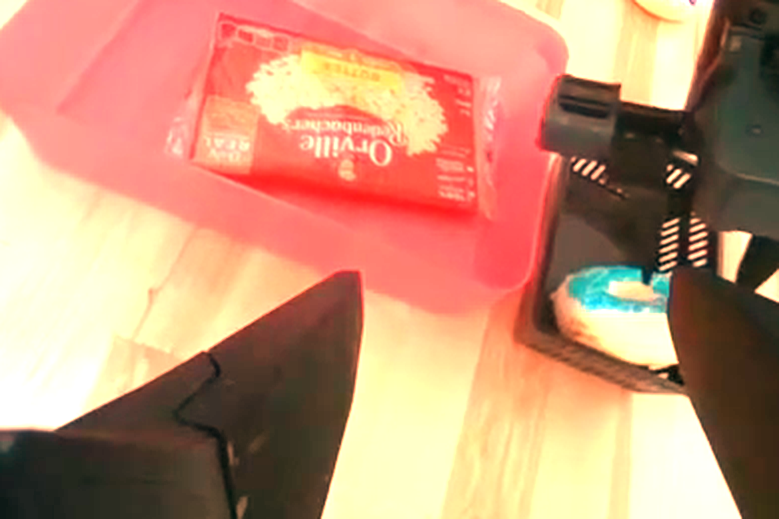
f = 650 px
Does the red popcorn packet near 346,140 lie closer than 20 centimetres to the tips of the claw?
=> no
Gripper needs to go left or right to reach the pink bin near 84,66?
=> left
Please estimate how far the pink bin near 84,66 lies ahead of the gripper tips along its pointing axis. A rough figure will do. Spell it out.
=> twenty-four centimetres
